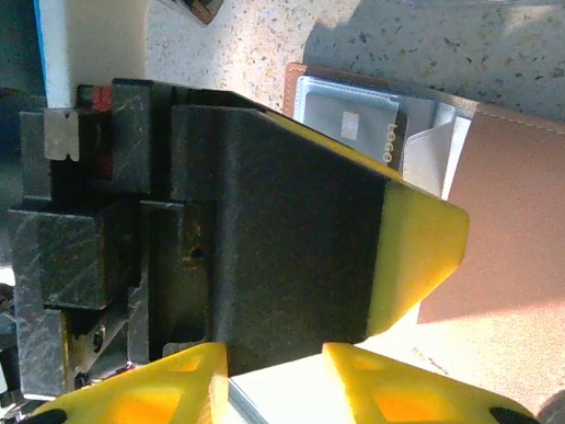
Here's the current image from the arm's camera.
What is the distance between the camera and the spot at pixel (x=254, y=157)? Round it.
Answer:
~8 cm
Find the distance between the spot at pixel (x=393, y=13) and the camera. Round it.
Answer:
~17 cm
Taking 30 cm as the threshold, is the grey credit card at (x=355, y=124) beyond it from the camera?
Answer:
no
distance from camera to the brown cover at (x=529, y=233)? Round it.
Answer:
~15 cm
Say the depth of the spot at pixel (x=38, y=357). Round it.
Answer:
~9 cm
